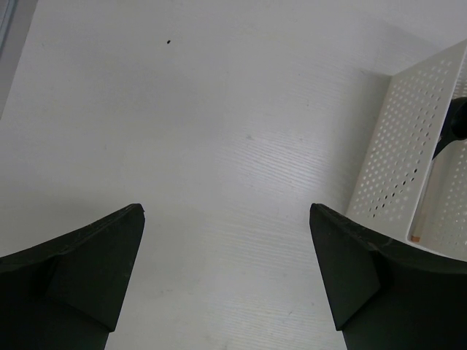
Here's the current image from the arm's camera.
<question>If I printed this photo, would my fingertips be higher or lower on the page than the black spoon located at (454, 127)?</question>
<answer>Lower.</answer>
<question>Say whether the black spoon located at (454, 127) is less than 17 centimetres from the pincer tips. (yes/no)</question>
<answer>No.</answer>
